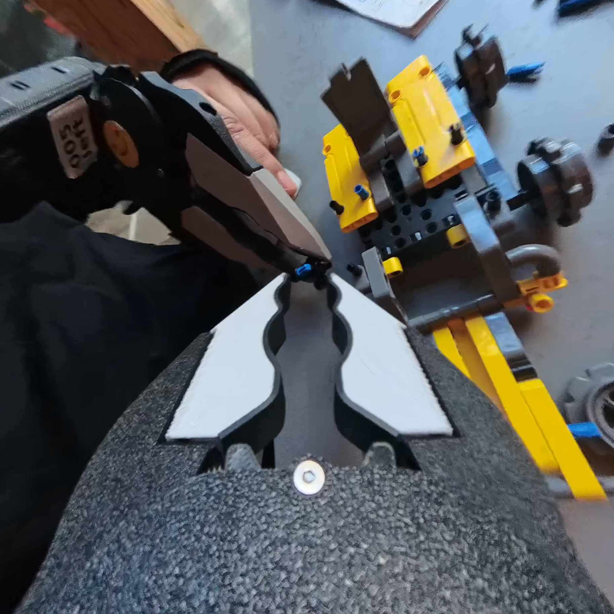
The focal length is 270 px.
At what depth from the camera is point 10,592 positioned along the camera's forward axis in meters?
0.17

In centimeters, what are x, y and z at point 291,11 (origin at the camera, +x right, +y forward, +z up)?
(-1.6, 27.6, 30.4)

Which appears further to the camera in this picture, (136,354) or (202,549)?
(136,354)

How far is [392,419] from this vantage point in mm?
66

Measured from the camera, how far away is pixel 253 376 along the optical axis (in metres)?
0.08

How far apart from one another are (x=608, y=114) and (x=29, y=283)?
1.247 feet

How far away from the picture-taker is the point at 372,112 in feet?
0.46

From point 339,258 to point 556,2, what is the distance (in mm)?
183

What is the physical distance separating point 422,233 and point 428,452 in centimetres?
10.6

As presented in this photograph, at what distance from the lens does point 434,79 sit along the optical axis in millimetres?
135

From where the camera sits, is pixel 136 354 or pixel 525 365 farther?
pixel 136 354

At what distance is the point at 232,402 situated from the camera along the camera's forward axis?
0.07m

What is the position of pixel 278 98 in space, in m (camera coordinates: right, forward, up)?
(-0.027, 0.262, 0.203)

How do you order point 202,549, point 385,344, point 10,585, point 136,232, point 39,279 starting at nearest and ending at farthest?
point 202,549, point 385,344, point 10,585, point 39,279, point 136,232

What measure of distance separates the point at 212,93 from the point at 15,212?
0.418 ft

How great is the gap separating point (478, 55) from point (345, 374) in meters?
0.17

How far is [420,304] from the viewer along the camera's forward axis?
0.16m

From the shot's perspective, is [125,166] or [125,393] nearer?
[125,166]

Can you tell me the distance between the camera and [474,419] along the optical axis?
0.07m

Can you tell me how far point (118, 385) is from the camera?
21.4 cm

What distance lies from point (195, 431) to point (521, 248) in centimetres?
13.1

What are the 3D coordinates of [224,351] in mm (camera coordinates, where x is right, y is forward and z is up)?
(-26, 87, -14)

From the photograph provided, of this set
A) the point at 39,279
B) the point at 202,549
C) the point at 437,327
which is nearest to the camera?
the point at 202,549
